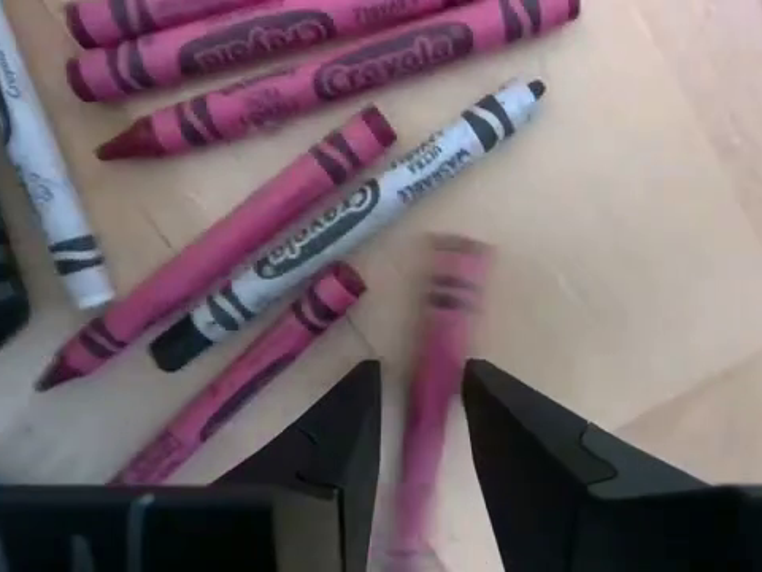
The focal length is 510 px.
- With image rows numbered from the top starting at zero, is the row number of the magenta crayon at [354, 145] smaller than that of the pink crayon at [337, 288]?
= yes
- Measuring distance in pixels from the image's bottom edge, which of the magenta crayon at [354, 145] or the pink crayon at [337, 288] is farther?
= the magenta crayon
